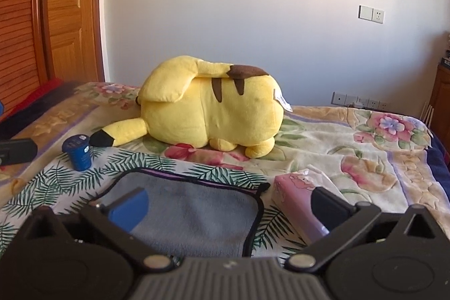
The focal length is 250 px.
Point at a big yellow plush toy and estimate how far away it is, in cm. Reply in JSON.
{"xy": [209, 112], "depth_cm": 61.3}
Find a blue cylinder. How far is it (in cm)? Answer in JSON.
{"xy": [78, 154], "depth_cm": 46.8}
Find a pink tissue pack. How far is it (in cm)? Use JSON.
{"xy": [300, 199], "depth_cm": 38.6}
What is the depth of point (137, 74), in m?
1.80
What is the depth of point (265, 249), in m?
0.36
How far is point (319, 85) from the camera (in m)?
1.53
